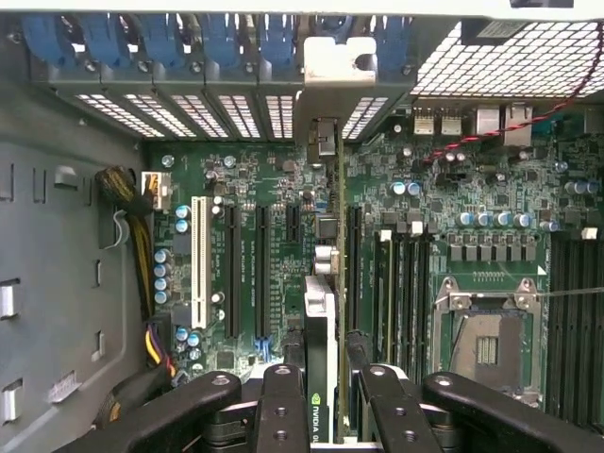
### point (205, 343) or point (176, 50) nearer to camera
Point (176, 50).

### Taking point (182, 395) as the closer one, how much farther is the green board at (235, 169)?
159 millimeters.

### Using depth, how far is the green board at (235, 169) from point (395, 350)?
165 millimeters.

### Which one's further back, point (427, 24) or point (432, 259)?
Point (432, 259).

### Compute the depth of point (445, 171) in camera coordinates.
254 millimeters.

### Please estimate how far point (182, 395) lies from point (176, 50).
113 millimeters.

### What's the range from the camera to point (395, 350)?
254 millimeters.

